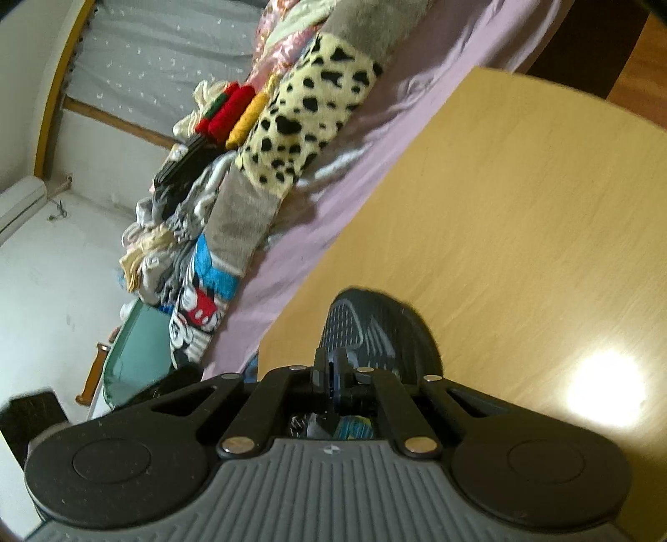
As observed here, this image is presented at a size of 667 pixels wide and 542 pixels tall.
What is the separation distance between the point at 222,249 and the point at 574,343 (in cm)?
57.3

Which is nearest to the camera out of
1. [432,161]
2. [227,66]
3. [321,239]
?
[432,161]

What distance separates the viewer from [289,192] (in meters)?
0.518

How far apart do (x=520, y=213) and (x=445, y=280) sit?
89 mm

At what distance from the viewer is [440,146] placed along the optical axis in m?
0.333

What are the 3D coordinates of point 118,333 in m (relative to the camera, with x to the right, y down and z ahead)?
(-0.950, 0.233, 1.158)

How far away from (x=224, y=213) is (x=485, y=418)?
0.564m

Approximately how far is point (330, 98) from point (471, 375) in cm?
43.8

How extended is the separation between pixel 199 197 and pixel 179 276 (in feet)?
0.652

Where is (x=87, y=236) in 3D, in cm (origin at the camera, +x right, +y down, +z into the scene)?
(-194.0, -36.7, 193.3)

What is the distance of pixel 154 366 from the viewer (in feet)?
3.904

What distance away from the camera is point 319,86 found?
0.421m

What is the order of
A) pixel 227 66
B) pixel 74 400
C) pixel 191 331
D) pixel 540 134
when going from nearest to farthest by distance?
pixel 540 134 → pixel 191 331 → pixel 74 400 → pixel 227 66

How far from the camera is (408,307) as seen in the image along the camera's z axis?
0.271 metres

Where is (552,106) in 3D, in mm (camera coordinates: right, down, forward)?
(203, -159, 193)

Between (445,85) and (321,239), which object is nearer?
(445,85)

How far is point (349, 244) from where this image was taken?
44.1 cm

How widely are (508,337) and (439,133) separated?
277 mm

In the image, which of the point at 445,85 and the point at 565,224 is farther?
the point at 445,85

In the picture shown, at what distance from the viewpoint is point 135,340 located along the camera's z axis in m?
1.203

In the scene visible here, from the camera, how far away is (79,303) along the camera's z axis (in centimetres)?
155.1

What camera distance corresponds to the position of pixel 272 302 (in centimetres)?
63.0

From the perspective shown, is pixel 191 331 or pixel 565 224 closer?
pixel 565 224
